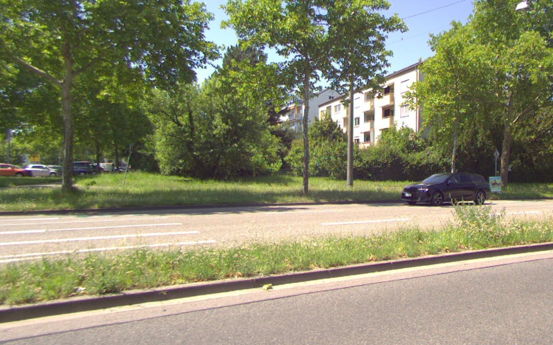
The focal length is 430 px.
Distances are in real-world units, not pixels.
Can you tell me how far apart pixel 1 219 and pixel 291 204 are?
8.71 metres

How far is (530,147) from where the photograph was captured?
42.0 metres

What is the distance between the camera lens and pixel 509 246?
270 inches

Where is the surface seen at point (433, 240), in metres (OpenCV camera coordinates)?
(2.49, 1.04, 6.55)

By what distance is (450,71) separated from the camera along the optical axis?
24361 millimetres

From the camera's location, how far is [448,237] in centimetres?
687

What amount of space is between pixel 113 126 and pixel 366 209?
4070 cm

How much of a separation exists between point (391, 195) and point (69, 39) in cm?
1627

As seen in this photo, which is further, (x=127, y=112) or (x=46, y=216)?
(x=127, y=112)

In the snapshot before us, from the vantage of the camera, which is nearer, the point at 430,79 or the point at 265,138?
the point at 430,79

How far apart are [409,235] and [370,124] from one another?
50904mm

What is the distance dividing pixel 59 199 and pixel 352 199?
1138cm

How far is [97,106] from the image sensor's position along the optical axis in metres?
48.4

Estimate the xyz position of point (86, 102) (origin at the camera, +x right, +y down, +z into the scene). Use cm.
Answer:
(-1962, -711, 4703)

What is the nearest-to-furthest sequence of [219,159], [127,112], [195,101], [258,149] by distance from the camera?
[195,101] < [219,159] < [258,149] < [127,112]

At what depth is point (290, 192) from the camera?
796 inches

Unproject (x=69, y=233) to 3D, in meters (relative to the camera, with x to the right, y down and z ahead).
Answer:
(-3.84, 1.09, 8.56)

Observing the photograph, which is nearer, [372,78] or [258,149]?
[372,78]

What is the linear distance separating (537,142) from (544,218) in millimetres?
41319

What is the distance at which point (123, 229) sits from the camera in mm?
9230

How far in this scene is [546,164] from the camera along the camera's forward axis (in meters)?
44.2

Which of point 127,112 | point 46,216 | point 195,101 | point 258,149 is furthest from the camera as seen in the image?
point 127,112

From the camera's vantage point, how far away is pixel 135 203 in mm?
15985
